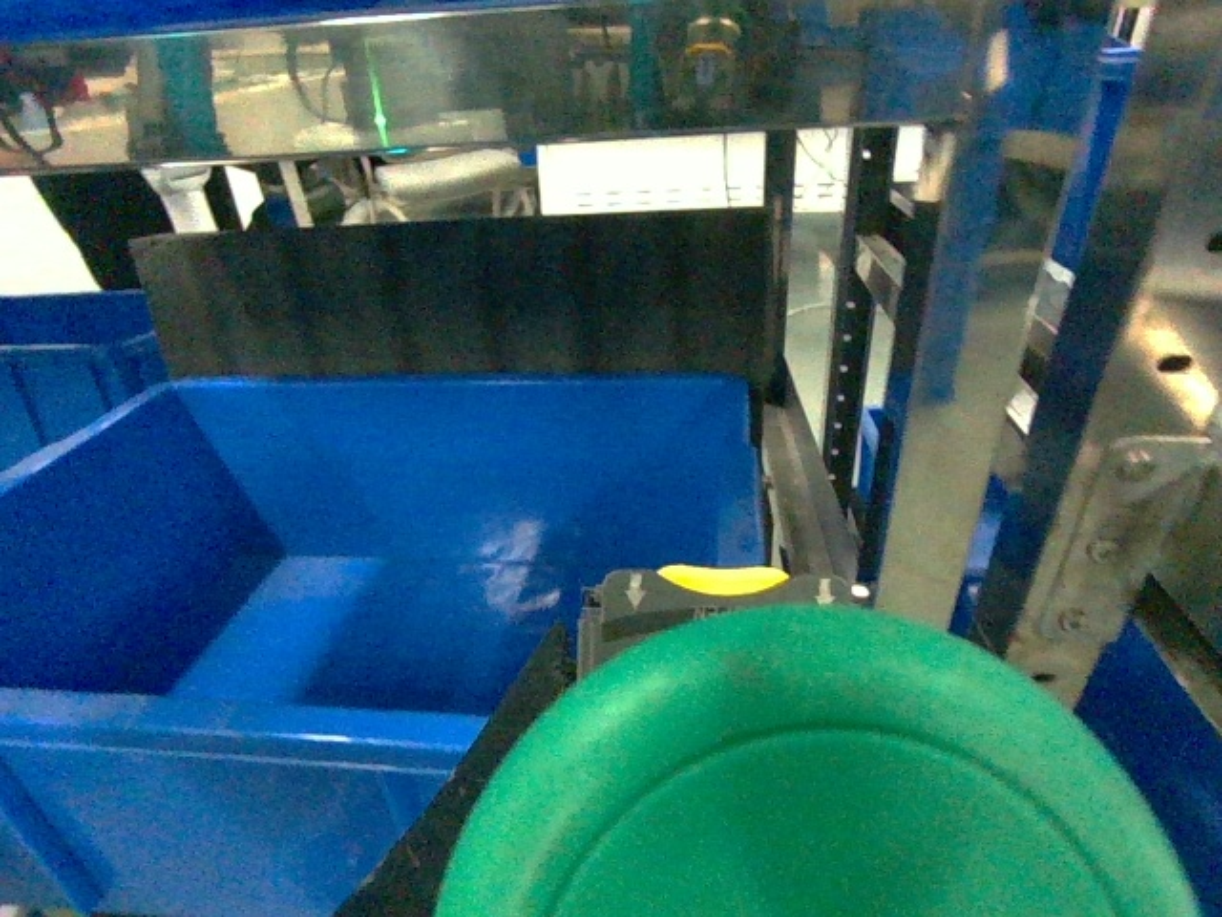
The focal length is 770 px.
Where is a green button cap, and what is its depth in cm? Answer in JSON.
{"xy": [821, 784], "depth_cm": 6.4}
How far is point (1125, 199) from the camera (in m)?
0.287
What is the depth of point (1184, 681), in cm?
34.4
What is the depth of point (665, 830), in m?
0.063
